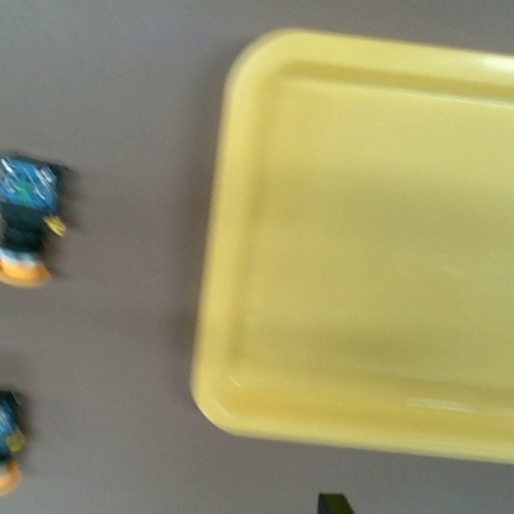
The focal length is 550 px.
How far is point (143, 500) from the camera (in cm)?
46.0
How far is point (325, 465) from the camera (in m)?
0.437
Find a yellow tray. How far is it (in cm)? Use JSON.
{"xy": [426, 277], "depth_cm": 36.9}
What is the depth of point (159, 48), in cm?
31.9
